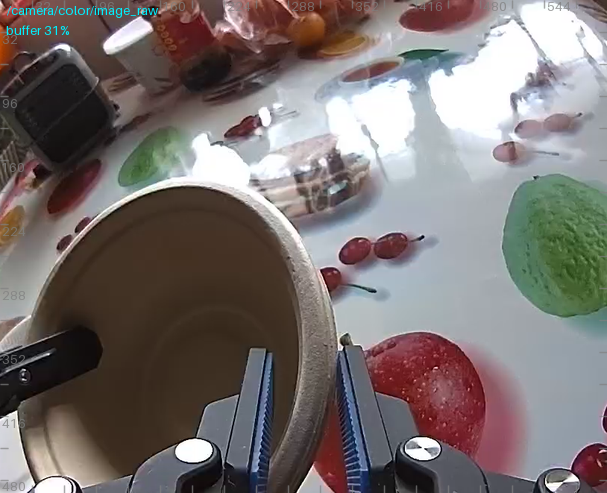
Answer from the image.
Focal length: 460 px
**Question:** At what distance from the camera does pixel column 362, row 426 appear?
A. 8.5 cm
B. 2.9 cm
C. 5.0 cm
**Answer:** A. 8.5 cm

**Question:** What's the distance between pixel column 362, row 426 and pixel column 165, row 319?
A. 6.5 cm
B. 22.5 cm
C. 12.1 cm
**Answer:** C. 12.1 cm

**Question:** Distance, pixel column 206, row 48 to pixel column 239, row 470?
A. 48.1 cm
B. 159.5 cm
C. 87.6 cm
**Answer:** A. 48.1 cm

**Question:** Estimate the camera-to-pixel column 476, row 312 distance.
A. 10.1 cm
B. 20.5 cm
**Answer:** B. 20.5 cm

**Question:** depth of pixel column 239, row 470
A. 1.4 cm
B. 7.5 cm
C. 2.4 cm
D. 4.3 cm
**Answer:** B. 7.5 cm

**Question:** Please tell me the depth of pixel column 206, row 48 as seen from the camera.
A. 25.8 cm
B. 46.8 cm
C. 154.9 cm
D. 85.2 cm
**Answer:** B. 46.8 cm

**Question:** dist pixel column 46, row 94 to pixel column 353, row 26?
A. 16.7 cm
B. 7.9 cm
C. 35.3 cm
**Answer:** C. 35.3 cm

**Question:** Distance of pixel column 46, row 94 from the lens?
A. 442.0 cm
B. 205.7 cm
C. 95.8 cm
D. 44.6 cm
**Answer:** D. 44.6 cm

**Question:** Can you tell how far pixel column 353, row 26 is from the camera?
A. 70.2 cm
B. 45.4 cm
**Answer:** B. 45.4 cm

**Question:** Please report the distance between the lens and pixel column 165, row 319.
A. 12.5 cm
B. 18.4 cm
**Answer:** B. 18.4 cm

